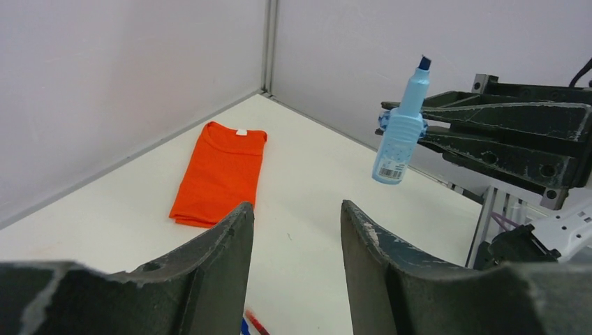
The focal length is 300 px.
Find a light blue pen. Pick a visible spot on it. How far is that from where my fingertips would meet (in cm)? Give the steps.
Where the fingertips would meet: at (296, 206), depth ≈ 14.9 cm
Light blue pen: at (401, 134), depth ≈ 16.8 cm
Ahead = object depth - fingertip depth = 16.8 - 14.9 = 1.9 cm
Right of the fingertips ≈ 5.8 cm
Down from the fingertips ≈ -3.8 cm
Total distance = sqrt(ahead^2 + right^2 + down^2) = sqrt(1.9^2 + 5.8^2 + (-3.8)^2) = 7.2 cm
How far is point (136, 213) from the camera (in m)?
0.571
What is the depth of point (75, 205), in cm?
56.6
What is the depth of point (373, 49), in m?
0.759
